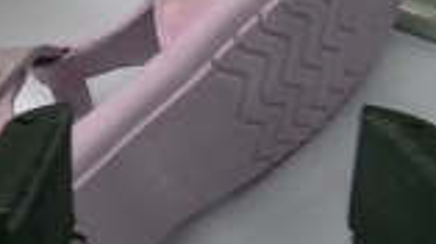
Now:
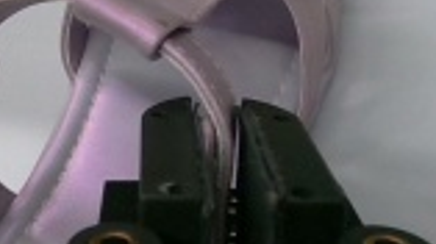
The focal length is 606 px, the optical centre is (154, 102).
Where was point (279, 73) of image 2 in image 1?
out of view
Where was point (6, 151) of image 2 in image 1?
hidden
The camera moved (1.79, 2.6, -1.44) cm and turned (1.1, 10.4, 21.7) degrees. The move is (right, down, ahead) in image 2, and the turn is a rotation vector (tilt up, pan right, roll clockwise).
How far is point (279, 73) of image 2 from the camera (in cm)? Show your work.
Match in image 1: out of view, so can't triangulate
Estimated depth ≈ 15.7 cm
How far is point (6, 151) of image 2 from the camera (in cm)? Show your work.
Match in image 1: hidden, so can't triangulate
Estimated depth ≈ 20.7 cm
